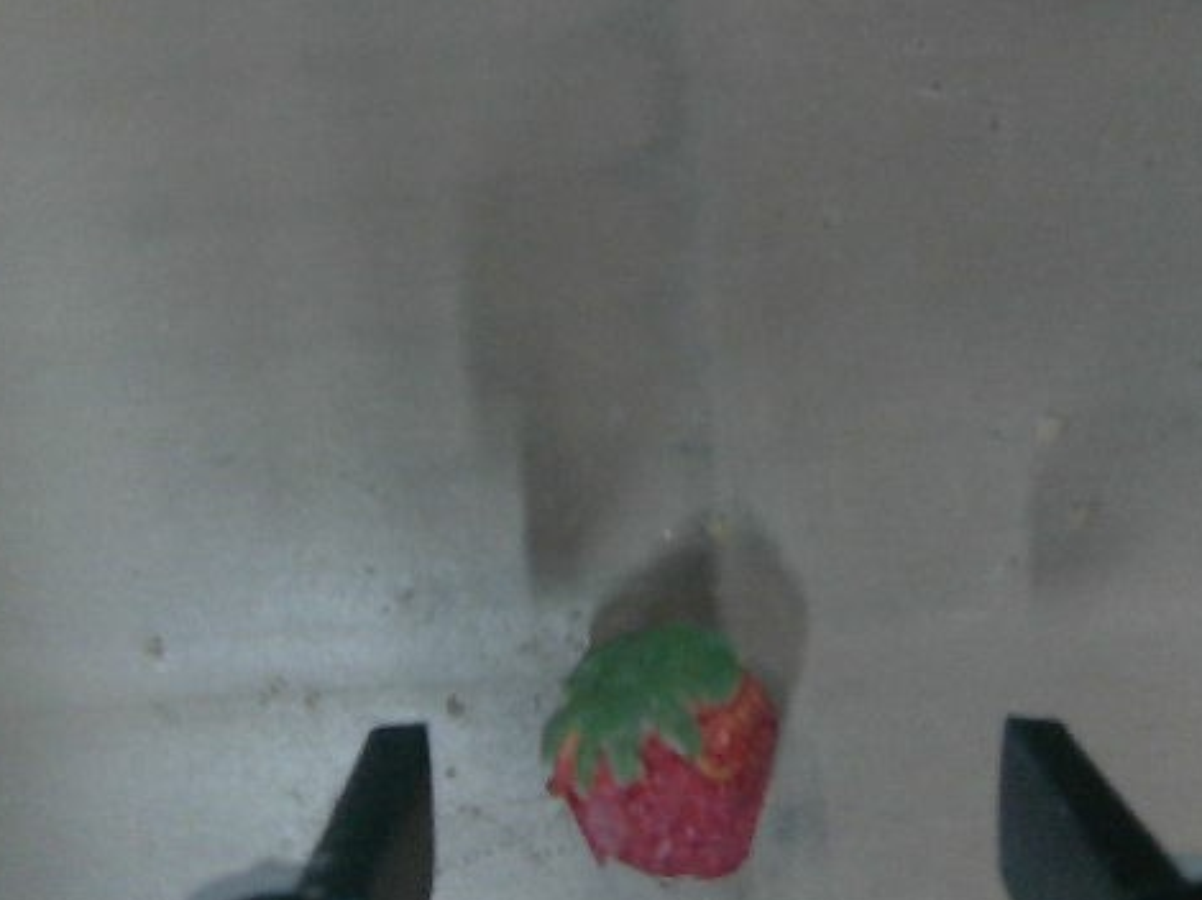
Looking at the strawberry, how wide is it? 1.2in
